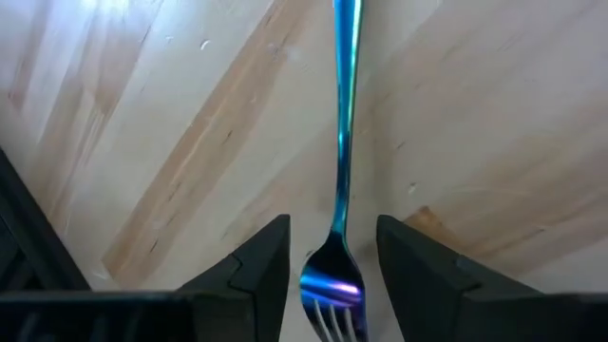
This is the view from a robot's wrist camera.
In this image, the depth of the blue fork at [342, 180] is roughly 0.109 m.
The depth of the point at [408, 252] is 0.080 m.
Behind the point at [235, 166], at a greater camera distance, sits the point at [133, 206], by 0.040 m.
